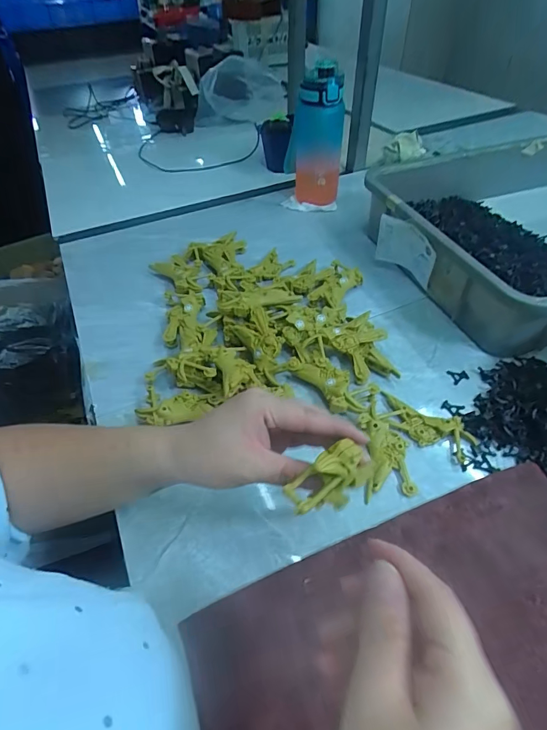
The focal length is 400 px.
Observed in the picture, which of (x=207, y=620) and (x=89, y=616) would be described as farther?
(x=207, y=620)

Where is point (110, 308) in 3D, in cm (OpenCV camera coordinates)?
(-24.1, -8.3, 59.1)

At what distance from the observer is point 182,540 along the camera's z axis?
13.94 inches

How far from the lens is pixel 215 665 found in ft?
0.936

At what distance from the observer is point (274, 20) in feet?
4.504

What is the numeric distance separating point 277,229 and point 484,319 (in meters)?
0.430

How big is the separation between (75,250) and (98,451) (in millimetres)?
507

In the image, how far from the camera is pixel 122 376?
1.601ft

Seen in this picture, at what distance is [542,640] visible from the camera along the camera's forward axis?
0.291 metres

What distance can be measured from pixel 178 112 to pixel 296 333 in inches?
37.95

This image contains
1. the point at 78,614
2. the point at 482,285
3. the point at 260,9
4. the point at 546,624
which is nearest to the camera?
the point at 78,614

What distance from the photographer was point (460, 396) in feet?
1.468

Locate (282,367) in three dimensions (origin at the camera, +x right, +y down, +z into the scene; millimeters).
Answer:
(10, 3, 455)

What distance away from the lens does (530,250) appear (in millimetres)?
586

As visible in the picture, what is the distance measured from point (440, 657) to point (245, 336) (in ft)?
1.210

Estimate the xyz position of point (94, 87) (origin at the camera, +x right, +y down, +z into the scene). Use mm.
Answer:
(-710, -1100, 1590)

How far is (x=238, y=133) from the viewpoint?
1131 millimetres

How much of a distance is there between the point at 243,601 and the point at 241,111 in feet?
3.851

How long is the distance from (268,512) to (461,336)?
13.15 inches

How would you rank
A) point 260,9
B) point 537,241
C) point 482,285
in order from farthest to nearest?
point 260,9 → point 537,241 → point 482,285

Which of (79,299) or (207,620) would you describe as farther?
(79,299)

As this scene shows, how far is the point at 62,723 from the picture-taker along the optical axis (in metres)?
0.178

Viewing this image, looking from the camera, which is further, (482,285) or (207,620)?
(482,285)
